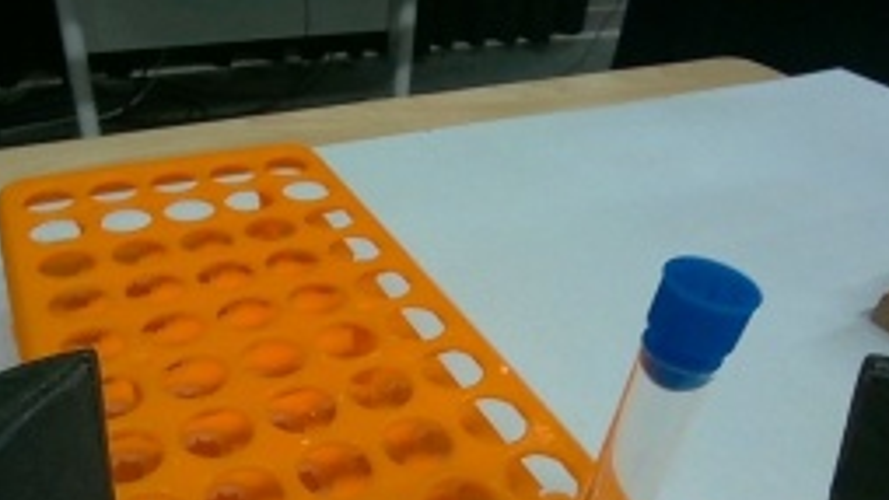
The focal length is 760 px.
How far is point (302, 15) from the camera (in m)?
1.758
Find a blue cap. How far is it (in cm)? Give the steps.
Pixel: (705, 302)
Edge pixels: (656, 378), (723, 267)
Span in the image = √((723 - 656)² + (378 - 267)²) = 130 px
Real span ≈ 2.2 cm
Depth = focal length × real span / span in the image = 760 × 2.2 / 130 = 12.9 cm
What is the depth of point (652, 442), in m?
0.145
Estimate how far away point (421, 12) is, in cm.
229.6
